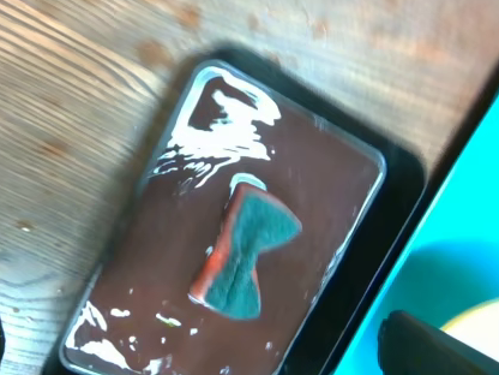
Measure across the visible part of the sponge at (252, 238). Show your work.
Actual size ≈ 9.3 cm
Endpoints: (218, 310), (274, 196)
Size in pixels = √((274 - 218)² + (310 - 196)²) = 127 px
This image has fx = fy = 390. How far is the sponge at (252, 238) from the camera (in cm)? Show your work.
Distance = focal length · actual size / size in pixels = 390 · 9.3 / 127 = 28.6 cm
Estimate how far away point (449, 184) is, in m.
0.32
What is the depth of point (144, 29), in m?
0.27
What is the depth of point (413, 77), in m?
0.31
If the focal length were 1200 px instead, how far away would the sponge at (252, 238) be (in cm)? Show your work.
Distance = focal length · actual size / size in pixels = 1200 · 9.3 / 127 = 87.9 cm
